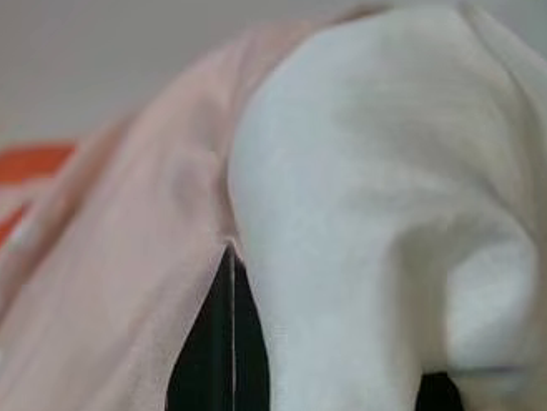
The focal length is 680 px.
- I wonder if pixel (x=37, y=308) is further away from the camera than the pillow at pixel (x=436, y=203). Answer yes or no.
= yes
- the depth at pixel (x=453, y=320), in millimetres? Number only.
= 78
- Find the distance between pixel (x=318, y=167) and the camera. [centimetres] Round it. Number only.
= 9
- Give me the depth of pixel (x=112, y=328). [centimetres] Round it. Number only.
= 12
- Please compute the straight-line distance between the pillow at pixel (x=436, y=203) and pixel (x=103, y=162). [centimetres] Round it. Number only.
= 14
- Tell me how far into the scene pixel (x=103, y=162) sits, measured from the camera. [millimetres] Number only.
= 199
